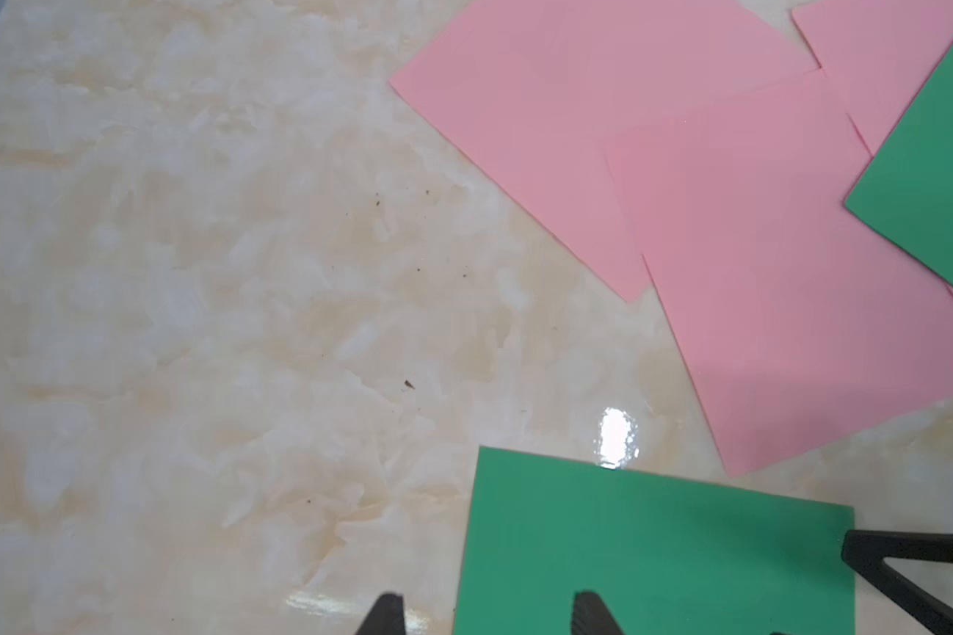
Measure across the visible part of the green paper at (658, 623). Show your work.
Real span ≈ 18.8 cm
Edge pixels: (455, 621), (853, 625)
Span in pixels = sqrt((853 - 455)^2 + (625 - 621)^2) = 398 px
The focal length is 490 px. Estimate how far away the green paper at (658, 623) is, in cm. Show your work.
Distance = focal length * real span / span in pixels = 490 * 18.8 / 398 = 23.1 cm
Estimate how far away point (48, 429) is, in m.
0.253
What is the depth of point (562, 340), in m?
0.262
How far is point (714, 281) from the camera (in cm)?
26.9
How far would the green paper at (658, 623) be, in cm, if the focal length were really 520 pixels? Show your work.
Distance = focal length * real span / span in pixels = 520 * 18.8 / 398 = 24.6 cm
